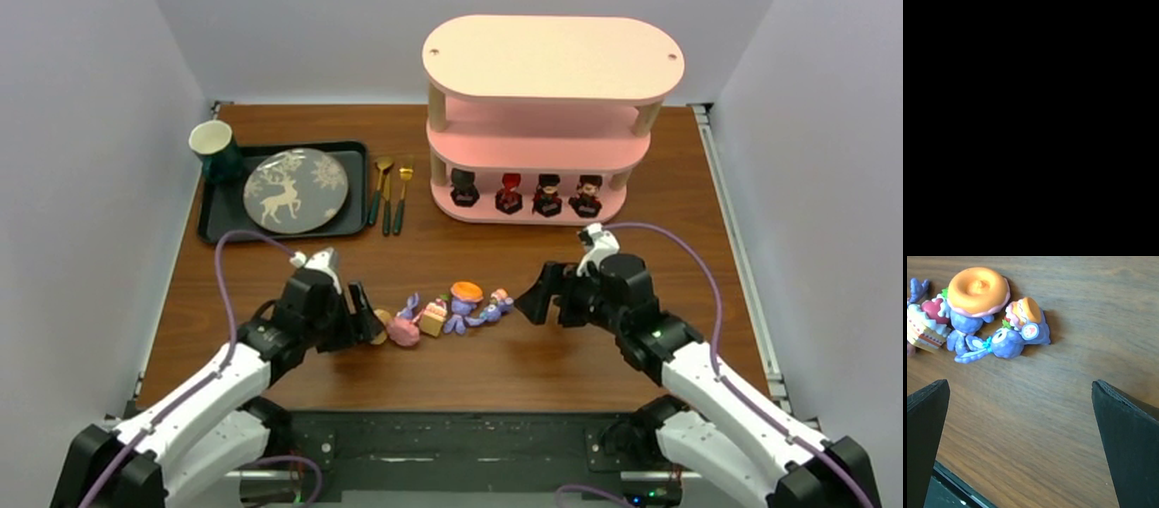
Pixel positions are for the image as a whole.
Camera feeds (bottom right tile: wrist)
### Determine the physical width of the orange-topped bunny @ (977,292). In mm, please.
Roughly 59 millimeters

### depth from camera for the orange-topped bunny @ (977,292)
In mm, please.
Roughly 249 millimeters

